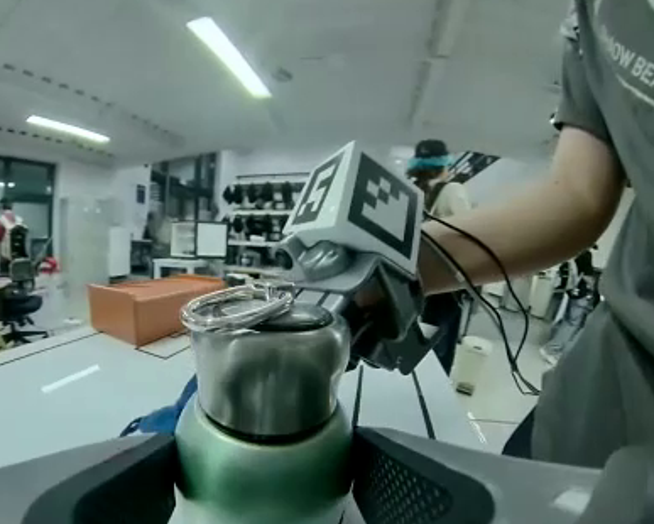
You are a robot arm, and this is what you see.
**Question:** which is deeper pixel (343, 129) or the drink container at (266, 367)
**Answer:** pixel (343, 129)

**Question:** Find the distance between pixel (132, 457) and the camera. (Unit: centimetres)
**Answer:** 4.5

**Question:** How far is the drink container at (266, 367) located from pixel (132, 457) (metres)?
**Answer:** 0.050

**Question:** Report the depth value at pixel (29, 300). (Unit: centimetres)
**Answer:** 130.1

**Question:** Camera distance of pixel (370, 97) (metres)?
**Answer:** 3.042

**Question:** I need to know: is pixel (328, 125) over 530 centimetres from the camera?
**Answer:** nope

